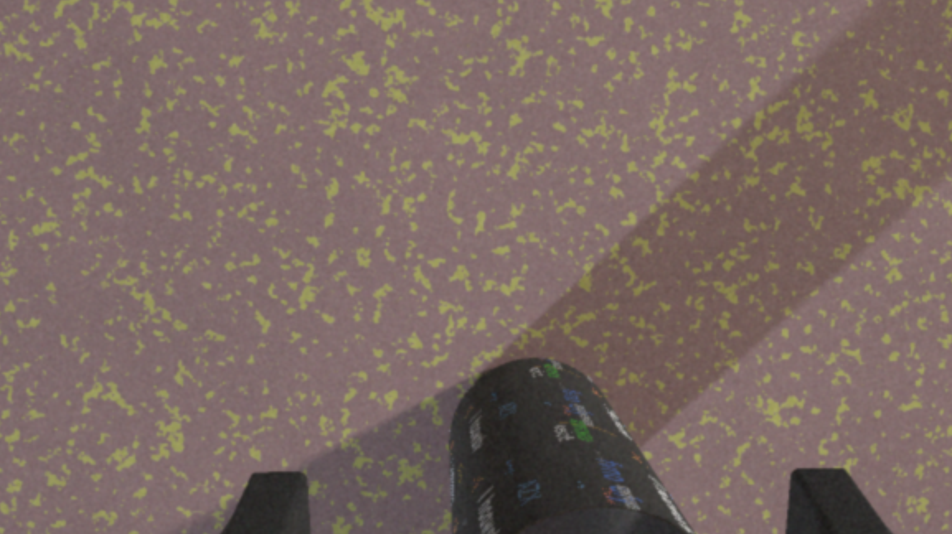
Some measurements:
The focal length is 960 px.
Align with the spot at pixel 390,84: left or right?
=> Left.
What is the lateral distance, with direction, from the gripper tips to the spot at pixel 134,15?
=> Left by 12 cm.
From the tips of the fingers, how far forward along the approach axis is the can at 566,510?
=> 1 cm.
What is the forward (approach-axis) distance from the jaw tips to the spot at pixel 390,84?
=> 15 cm.
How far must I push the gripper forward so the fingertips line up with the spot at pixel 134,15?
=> 15 cm.
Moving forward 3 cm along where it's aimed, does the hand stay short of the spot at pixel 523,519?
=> No.
